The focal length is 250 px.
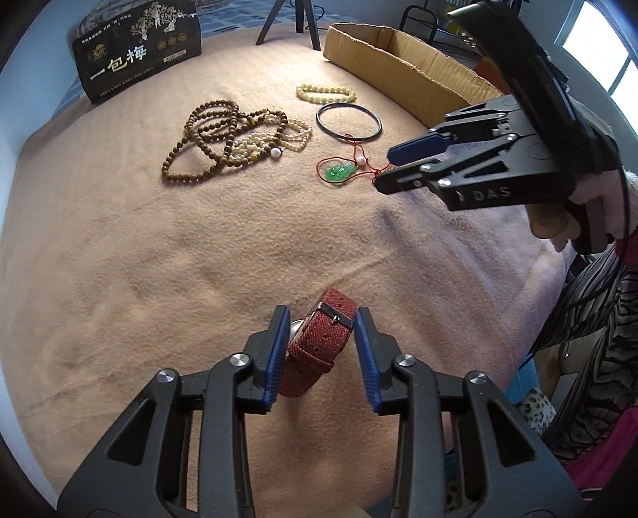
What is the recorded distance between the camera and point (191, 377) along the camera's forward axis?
6.9 cm

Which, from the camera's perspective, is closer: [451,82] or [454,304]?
[454,304]

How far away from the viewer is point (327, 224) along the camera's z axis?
18.1cm

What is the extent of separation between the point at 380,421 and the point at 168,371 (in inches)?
5.22

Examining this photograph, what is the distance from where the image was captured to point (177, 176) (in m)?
0.180

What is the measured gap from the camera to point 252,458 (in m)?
0.111

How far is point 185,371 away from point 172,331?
1.11 inches

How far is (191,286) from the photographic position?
15.2 cm

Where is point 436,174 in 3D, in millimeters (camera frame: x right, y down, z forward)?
(69, -45, 129)

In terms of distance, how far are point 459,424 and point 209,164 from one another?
24.0cm

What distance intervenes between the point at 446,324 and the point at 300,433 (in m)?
0.128

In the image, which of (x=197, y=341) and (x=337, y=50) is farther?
(x=337, y=50)

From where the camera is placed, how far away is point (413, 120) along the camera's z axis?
0.256m

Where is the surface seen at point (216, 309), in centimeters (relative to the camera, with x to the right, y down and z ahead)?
(-6.8, 3.8, 14.8)

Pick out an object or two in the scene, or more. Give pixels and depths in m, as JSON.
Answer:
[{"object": "tan blanket", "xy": [167, 247], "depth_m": 0.159}, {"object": "red watch strap", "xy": [319, 339], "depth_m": 0.100}]

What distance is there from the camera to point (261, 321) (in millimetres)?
150

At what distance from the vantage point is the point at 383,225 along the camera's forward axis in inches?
7.36

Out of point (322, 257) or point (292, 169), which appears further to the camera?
point (292, 169)
